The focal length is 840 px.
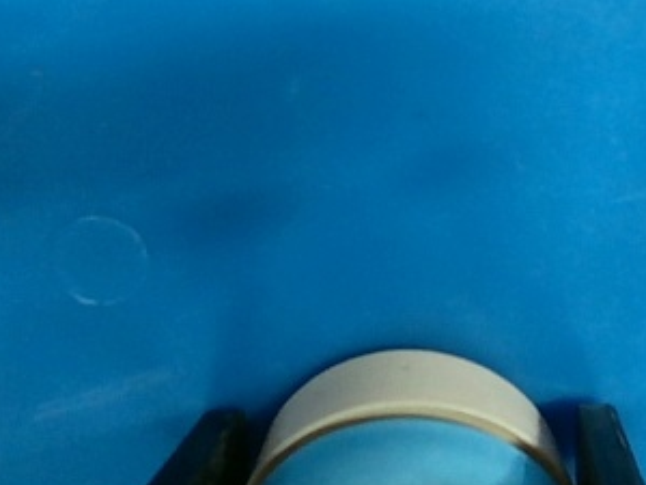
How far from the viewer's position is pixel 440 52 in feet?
0.43

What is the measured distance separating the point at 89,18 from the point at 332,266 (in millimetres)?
56

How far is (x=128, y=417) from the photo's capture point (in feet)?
0.53

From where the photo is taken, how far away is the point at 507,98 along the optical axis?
0.434ft

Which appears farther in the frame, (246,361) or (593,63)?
(246,361)

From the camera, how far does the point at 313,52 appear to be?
13.3cm

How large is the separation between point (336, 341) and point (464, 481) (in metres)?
0.04

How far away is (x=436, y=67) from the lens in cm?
13.2

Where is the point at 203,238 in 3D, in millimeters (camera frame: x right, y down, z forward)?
(-20, -1, 147)

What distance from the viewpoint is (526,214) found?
0.14m

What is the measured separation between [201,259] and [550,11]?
7.2 cm

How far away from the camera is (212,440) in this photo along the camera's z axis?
15.2 centimetres

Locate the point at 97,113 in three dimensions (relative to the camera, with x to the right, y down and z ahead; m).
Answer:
(-0.036, -0.021, 0.140)

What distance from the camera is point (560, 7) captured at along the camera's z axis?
0.13 metres

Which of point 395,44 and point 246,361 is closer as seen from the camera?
point 395,44

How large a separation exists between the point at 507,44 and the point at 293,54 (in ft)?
0.11

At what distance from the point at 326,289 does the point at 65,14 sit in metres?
0.06

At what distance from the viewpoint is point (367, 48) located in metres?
0.13

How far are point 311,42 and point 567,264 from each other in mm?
58

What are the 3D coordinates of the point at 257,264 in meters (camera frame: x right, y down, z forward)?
(-0.011, 0.003, 0.147)
